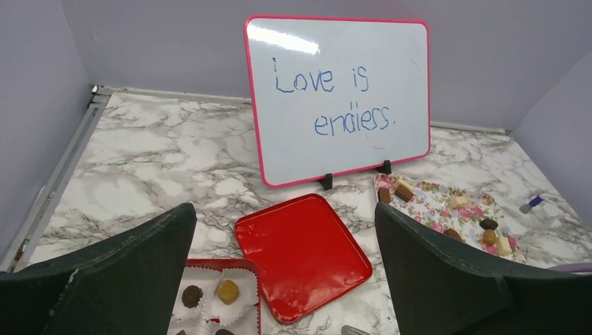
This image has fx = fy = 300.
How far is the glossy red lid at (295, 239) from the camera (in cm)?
50.7
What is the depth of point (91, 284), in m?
0.07
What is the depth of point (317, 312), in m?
0.45
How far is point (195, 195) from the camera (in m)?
0.53
